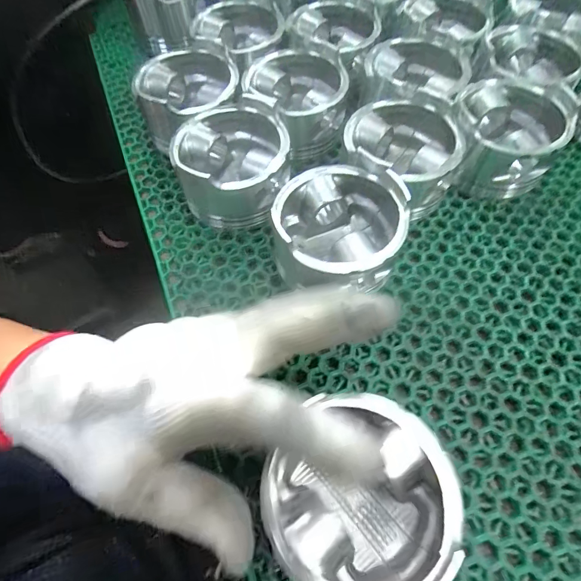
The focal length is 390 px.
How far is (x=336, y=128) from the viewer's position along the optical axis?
306mm

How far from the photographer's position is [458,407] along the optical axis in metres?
0.219

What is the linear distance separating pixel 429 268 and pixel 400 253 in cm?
2.2

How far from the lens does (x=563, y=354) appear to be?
23.0 centimetres

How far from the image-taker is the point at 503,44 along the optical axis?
318 millimetres

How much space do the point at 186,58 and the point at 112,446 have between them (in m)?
0.295

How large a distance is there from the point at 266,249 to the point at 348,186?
0.070m

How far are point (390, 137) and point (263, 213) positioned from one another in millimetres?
106

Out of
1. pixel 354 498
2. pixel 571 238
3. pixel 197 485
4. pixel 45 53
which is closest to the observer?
pixel 197 485

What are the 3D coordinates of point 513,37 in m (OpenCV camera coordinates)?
(0.182, -0.206, 0.316)

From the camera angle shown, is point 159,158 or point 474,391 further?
point 159,158

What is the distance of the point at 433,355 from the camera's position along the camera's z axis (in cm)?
23.3

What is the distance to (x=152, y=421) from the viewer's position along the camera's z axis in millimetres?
147

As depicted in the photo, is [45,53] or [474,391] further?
[45,53]

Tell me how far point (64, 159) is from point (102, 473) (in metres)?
0.522

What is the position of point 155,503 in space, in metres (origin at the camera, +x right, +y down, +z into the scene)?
(-0.053, 0.084, 0.152)

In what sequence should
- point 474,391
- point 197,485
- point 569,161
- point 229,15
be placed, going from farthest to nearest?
point 229,15
point 569,161
point 474,391
point 197,485

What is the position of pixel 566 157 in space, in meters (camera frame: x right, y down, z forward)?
(0.217, -0.105, 0.305)

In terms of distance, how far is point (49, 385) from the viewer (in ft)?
0.552

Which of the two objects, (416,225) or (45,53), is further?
(45,53)

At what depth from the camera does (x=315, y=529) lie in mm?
158

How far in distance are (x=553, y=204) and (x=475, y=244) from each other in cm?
7.3

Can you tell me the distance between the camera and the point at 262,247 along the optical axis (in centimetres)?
27.3
